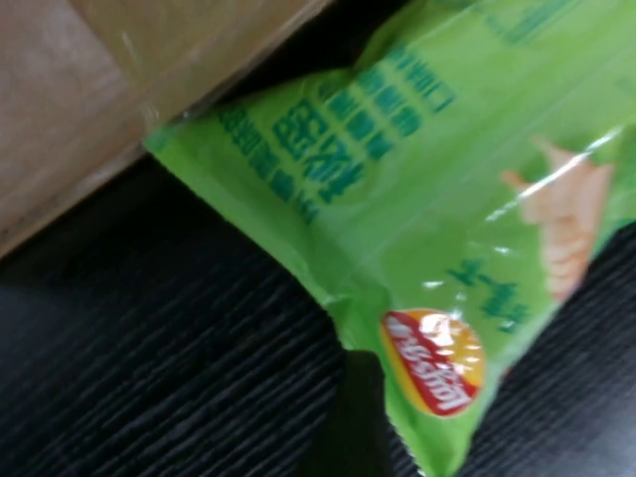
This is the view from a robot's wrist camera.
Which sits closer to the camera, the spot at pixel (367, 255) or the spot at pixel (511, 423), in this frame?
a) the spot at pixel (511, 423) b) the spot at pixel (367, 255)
b
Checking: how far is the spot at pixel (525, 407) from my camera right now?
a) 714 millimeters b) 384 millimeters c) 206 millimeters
c
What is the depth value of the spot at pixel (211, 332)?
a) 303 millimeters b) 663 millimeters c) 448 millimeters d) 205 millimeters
d
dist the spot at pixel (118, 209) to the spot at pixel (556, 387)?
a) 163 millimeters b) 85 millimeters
a
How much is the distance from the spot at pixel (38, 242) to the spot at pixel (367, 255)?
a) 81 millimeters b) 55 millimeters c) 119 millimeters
c
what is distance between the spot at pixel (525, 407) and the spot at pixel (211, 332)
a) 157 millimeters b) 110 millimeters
b
